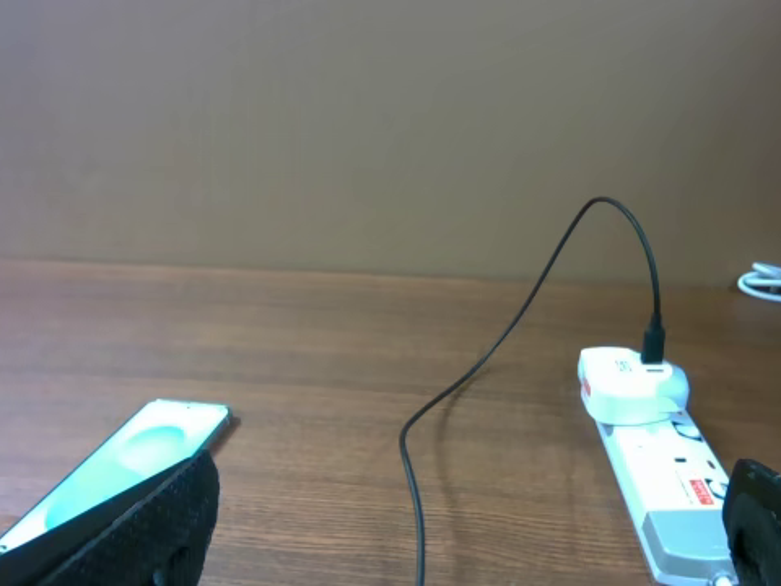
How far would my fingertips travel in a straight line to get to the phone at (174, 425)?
35.4 centimetres
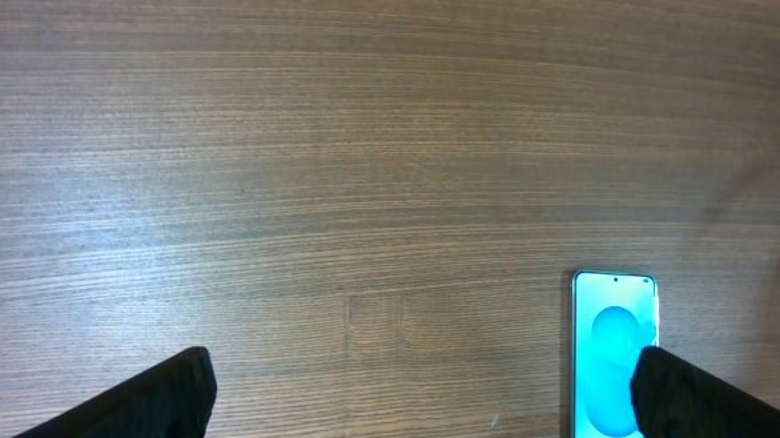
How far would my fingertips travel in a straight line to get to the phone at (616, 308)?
28.1 centimetres
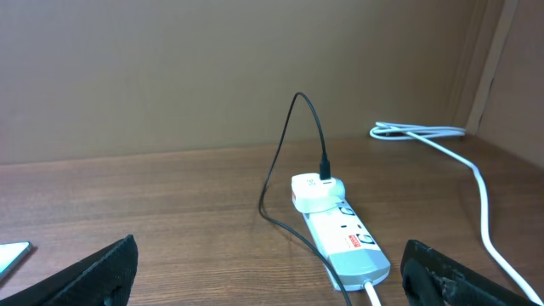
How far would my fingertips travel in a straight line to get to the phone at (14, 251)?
43.1 centimetres
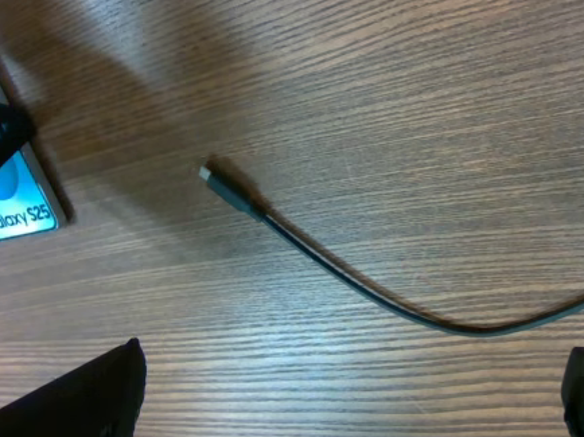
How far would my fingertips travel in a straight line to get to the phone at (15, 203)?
26.9 centimetres
